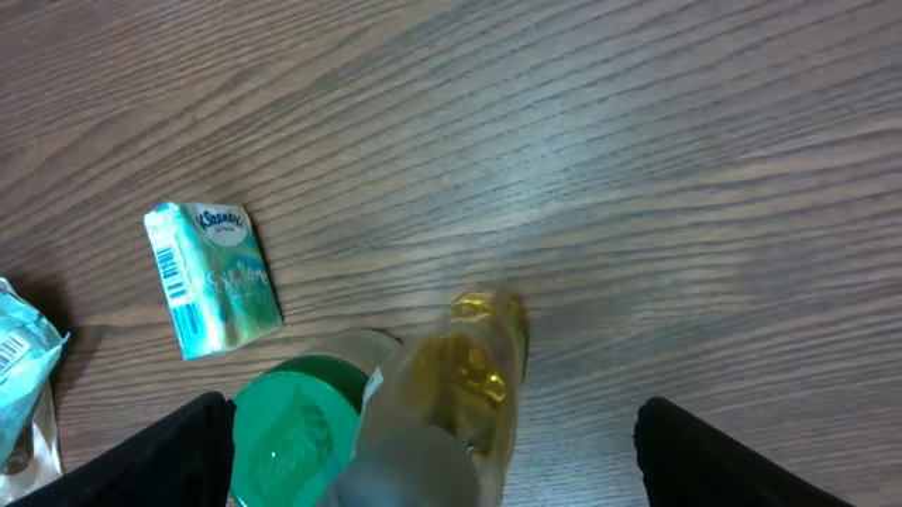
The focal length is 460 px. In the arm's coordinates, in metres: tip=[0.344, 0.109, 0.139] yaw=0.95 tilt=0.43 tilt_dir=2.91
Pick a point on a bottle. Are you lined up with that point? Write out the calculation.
Bottle: at (443, 386)
Going straight down, the gripper lands at: (461, 384)
Gap right in the picture ≈ -0.004 m
Gap up in the picture ≈ -0.001 m
Picture right, in the arm's axes = (cos(yaw), sin(yaw)) = (cos(0.95), sin(0.95)) = (0.582, 0.813)
Picture up, in the arm's axes = (-sin(yaw), cos(yaw)) = (-0.813, 0.582)
Move = gap right × picture right + gap up × picture up = -0.004 × (0.582, 0.813) + (-0.001) × (-0.813, 0.582) = (-0.002, -0.004) m
Target = tip + move = (0.344, 0.109) + (-0.002, -0.004) = (0.342, 0.105) m
Length of the move = √((-0.002)² + (-0.004)²) = 0.004 m
Lined up (within 0.02 m)? 0.004 < 0.02, so yes
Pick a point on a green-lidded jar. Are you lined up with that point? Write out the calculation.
Green-lidded jar: at (299, 402)
Going straight down, the gripper lands at: (461, 384)
Gap right in the picture ≈ -0.068 m
Gap up in the picture ≈ -0.025 m
Picture right, in the arm's axes = (cos(yaw), sin(yaw)) = (cos(0.95), sin(0.95)) = (0.582, 0.813)
Picture up, in the arm's axes = (-sin(yaw), cos(yaw)) = (-0.813, 0.582)
Move = gap right × picture right + gap up × picture up = -0.068 × (0.582, 0.813) + (-0.025) × (-0.813, 0.582) = (-0.019, -0.070) m
Target = tip + move = (0.344, 0.109) + (-0.019, -0.070) = (0.325, 0.039) m
Length of the move = √((-0.019)² + (-0.070)²) = 0.073 m
Lined up (within 0.02 m)? 0.073 ≥ 0.02, so no
